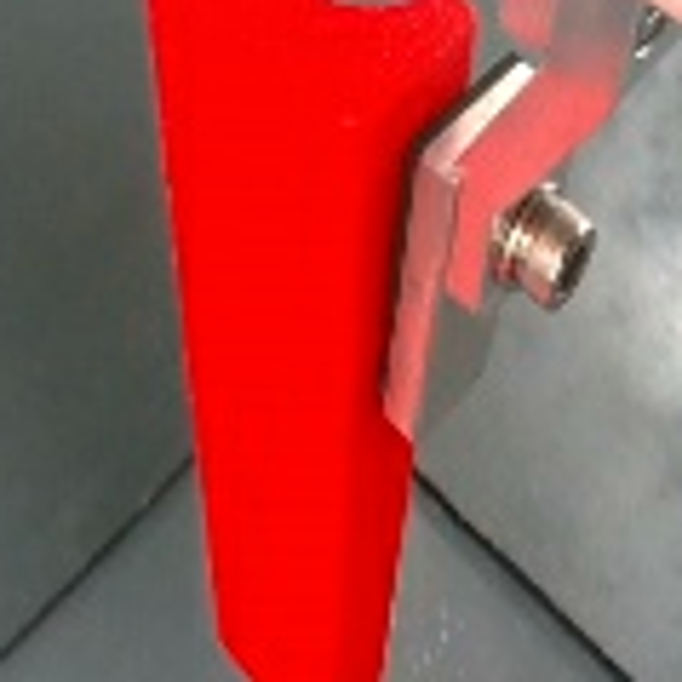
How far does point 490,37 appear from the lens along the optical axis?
0.452 meters

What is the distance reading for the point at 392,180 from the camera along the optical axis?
126mm

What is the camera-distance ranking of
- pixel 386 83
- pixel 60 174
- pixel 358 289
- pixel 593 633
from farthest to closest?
pixel 593 633 → pixel 60 174 → pixel 358 289 → pixel 386 83

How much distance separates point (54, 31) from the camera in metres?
0.384

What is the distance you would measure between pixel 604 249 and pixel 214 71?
1.053ft

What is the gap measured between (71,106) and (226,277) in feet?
0.850

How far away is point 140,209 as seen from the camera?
41.3 cm

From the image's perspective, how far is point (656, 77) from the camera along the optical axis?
42.3 centimetres

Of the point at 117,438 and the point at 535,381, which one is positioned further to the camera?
the point at 535,381

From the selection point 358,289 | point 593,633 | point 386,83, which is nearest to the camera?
point 386,83

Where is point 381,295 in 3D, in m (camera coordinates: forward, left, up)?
(0.143, -0.006, 0.005)

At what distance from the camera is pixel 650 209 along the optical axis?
1.376 ft

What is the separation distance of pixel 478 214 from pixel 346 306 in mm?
30

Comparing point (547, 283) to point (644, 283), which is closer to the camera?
point (547, 283)

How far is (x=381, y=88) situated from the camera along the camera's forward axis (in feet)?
0.389

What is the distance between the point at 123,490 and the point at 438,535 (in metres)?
0.153

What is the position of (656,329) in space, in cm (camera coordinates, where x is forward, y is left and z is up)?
(41.4, -14.0, 0.3)

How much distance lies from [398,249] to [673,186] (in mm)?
315

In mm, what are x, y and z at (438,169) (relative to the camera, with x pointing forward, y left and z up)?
(118, -12, 16)

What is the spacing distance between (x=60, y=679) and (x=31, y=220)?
14.8 centimetres

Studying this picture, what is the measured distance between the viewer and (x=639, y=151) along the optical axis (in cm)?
42.3

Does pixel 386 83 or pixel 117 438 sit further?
pixel 117 438

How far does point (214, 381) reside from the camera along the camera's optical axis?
17.5 centimetres
